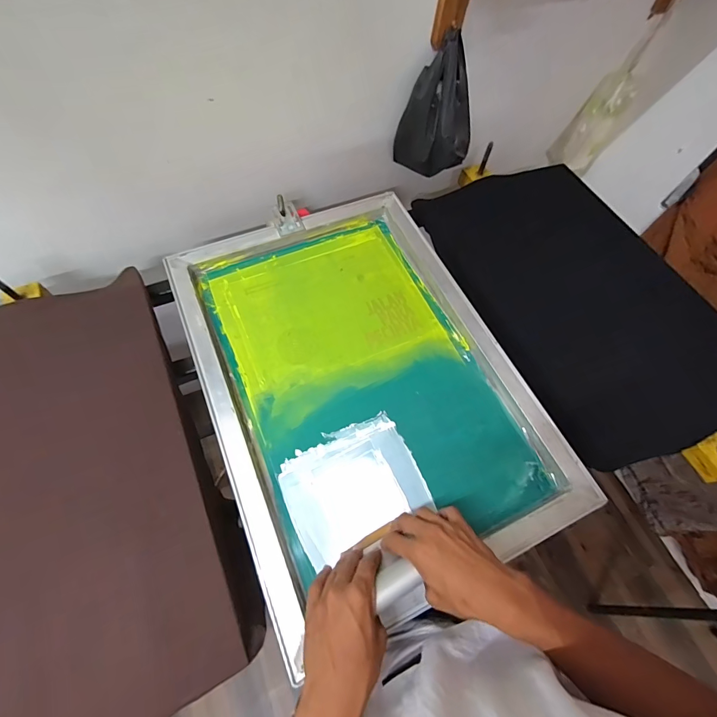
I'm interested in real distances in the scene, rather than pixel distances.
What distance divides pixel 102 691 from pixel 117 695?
17 millimetres

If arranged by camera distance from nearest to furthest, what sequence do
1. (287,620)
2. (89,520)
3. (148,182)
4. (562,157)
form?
1. (287,620)
2. (89,520)
3. (148,182)
4. (562,157)

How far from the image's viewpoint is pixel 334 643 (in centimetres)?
33.3

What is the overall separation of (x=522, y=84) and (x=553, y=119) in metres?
0.141

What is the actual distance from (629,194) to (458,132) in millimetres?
591

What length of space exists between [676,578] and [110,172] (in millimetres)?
2016

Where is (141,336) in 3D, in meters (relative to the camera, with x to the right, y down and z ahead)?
(-0.371, -0.038, 0.629)

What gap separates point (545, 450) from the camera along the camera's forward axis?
55.5 cm

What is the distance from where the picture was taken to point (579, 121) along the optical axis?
3.157 ft

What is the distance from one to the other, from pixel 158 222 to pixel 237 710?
1345mm

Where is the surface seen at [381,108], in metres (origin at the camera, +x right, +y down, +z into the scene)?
(0.047, -0.523, 0.768)

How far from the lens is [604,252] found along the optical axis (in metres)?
0.819

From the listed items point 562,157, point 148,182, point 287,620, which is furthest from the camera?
point 562,157

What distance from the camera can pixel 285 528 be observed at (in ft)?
1.654

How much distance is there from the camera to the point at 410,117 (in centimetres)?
72.9

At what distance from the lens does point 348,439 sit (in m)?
0.563

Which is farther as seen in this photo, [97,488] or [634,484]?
[634,484]

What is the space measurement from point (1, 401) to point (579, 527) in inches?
63.92

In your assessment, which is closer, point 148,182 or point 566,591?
point 148,182

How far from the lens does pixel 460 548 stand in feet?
1.213

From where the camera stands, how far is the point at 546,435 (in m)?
0.554

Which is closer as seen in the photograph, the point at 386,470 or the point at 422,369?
the point at 386,470

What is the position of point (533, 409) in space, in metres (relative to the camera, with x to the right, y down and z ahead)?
(0.273, 0.079, 0.572)
